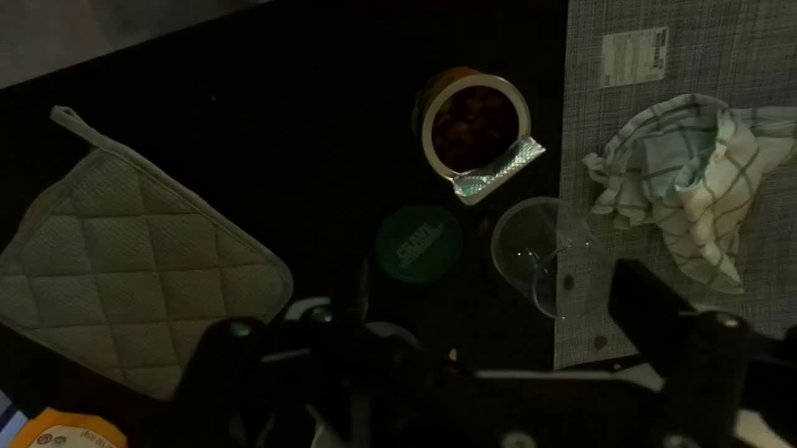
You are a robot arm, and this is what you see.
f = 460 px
distance from camera to the green lid @ x=419, y=244: 0.448 m
the green lid @ x=419, y=244 breadth: 0.088 m
